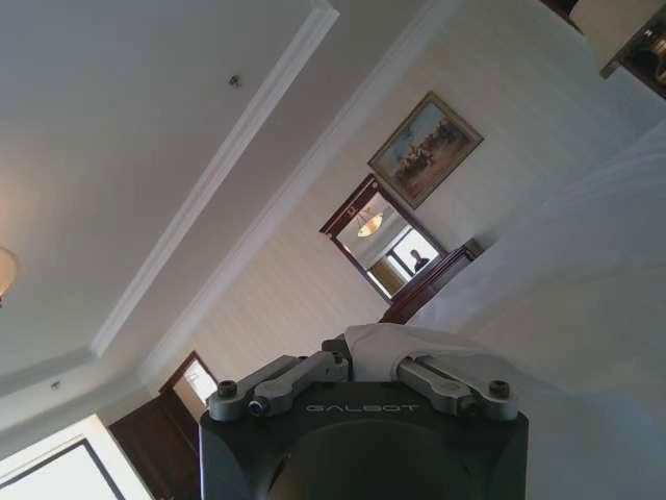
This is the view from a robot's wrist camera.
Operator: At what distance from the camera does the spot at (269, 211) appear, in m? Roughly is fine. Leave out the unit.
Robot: 4.1
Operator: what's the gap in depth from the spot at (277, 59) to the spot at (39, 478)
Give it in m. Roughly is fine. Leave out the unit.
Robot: 1.9
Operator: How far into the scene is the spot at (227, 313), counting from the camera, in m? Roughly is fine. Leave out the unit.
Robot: 4.6
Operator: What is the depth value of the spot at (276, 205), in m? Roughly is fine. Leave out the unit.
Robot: 4.1
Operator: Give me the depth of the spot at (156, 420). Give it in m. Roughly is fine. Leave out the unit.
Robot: 4.9
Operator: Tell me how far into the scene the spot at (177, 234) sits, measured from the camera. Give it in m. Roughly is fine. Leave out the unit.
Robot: 3.4
